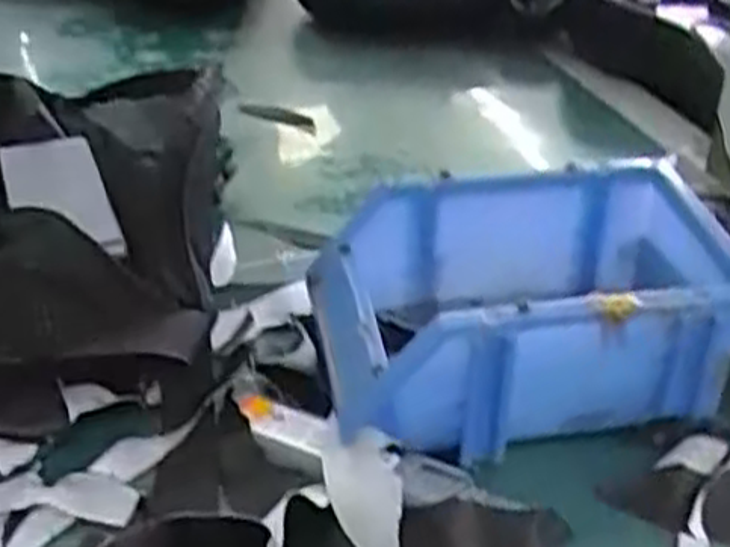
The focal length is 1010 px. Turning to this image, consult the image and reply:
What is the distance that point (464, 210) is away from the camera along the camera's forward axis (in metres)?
0.494

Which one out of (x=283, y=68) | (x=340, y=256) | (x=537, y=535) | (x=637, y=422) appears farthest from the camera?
(x=283, y=68)

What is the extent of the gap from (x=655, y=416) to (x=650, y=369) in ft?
0.080

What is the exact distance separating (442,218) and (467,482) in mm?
139

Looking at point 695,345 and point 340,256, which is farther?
point 340,256

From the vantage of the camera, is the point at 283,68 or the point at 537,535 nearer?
the point at 537,535

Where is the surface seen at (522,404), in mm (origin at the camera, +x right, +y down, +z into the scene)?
(65, 54, 420)

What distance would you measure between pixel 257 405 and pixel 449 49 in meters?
0.537

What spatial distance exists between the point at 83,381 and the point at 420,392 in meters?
0.152

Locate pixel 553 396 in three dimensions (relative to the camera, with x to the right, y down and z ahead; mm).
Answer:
(79, 51, 422)

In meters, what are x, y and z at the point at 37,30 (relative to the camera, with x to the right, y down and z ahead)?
(-0.310, -0.229, 0.964)

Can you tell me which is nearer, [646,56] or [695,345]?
[695,345]

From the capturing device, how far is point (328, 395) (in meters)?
0.434

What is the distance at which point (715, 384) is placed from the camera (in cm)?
43.2

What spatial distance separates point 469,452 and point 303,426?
0.234 feet

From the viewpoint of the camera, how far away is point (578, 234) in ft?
1.692

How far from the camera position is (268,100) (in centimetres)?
81.0

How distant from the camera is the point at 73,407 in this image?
1.455 feet

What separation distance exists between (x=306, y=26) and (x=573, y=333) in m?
0.610

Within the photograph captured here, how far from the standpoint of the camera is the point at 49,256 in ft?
1.459

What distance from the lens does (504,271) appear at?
20.58 inches

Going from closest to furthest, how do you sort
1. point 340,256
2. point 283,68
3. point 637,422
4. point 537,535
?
point 537,535
point 637,422
point 340,256
point 283,68

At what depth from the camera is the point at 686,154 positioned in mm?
686
